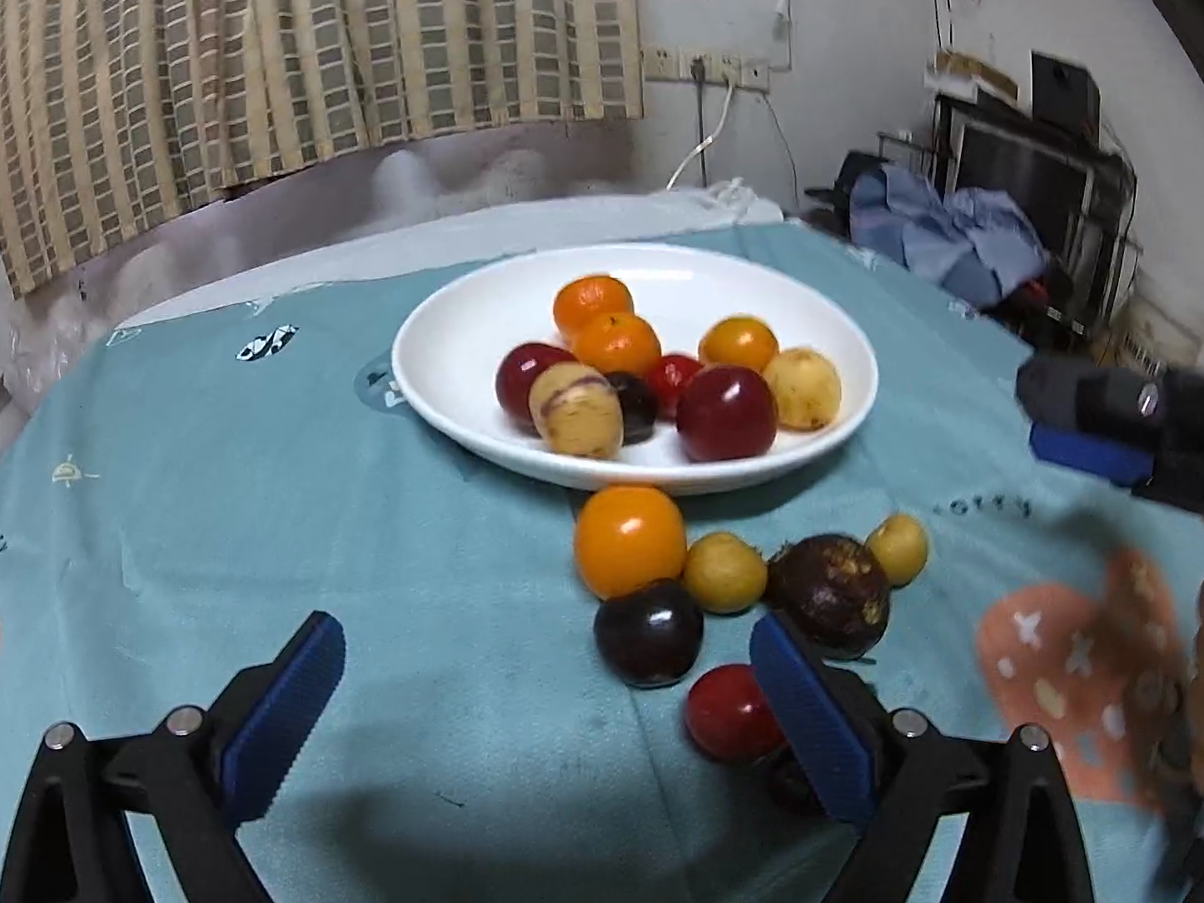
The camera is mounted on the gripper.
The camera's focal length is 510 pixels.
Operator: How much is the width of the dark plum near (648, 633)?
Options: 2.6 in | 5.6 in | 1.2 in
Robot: 1.2 in
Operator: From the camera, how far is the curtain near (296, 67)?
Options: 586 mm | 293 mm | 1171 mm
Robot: 586 mm
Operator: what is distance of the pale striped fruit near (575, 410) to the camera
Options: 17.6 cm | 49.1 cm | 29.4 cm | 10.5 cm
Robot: 17.6 cm
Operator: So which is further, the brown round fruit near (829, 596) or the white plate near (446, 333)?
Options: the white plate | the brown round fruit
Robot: the white plate
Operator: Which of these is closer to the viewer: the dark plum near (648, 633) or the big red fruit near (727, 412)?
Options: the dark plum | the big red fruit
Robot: the dark plum
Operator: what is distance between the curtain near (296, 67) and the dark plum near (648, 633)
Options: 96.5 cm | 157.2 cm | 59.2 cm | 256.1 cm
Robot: 96.5 cm
